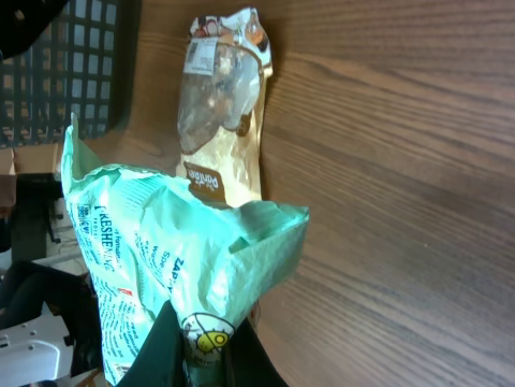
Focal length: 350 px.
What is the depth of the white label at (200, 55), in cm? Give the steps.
True span ≈ 3.8 cm
Edge pixels: (198, 73), (203, 38)
Apparent span = √((203 - 198)² + (73 - 38)²) = 35 px
Depth = focal length × true span / apparent span = 350 × 3.8 / 35 = 38.0 cm
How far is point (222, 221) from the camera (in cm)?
8.7
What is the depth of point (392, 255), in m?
0.28
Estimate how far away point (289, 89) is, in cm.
33.9
